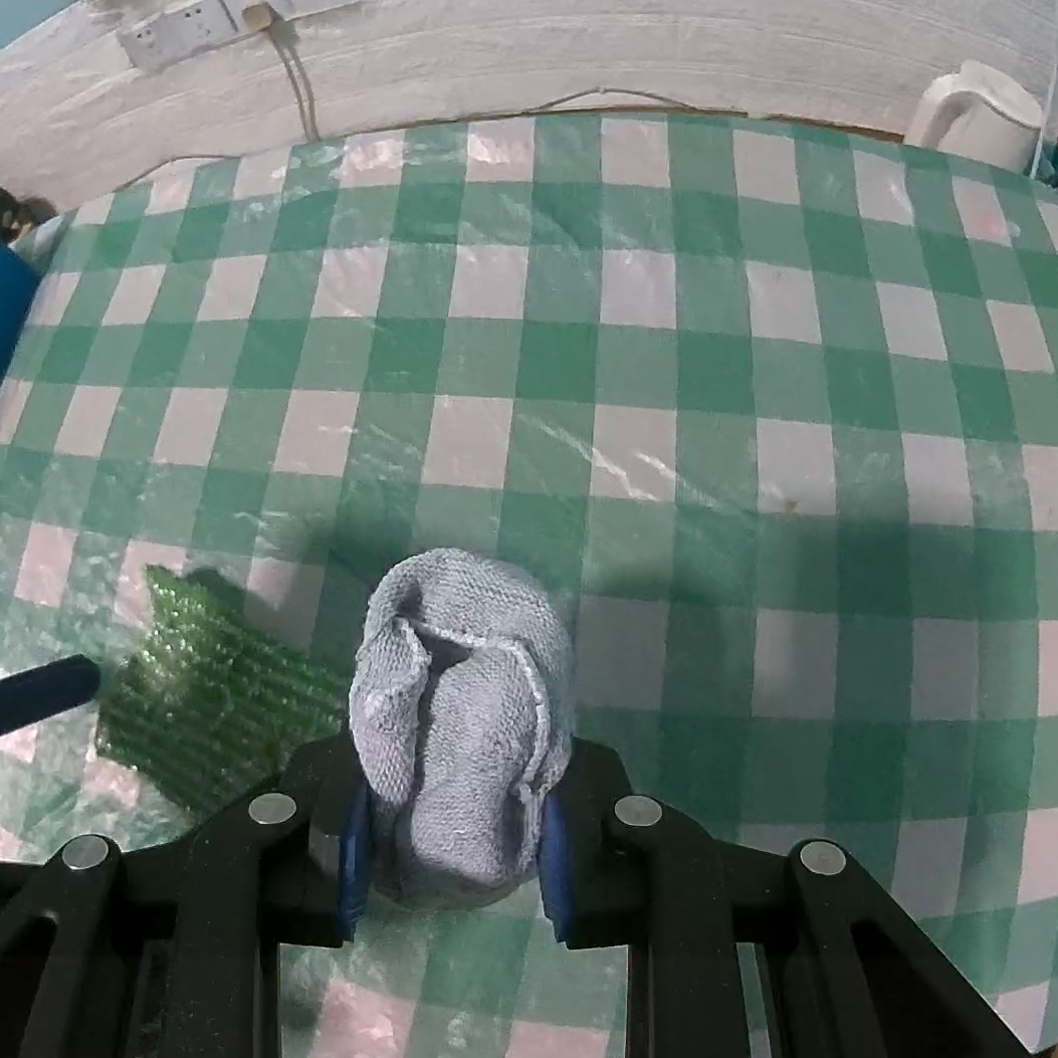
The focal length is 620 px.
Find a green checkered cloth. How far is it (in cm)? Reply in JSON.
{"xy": [802, 411], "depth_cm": 20.0}
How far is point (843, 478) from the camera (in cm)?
19.1
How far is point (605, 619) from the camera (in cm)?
19.7
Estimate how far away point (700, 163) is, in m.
0.22
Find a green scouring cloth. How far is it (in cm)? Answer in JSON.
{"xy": [210, 705], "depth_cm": 19.9}
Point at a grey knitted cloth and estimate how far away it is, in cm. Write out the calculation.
Location: (461, 723)
Edges: (351, 727), (573, 727)
Size in the image = 573 - 351 = 222 px
Actual size ~ 3.4 cm
Distance from the camera = focal length * actual size / size in the image = 620 * 3.4 / 222 = 9.5 cm
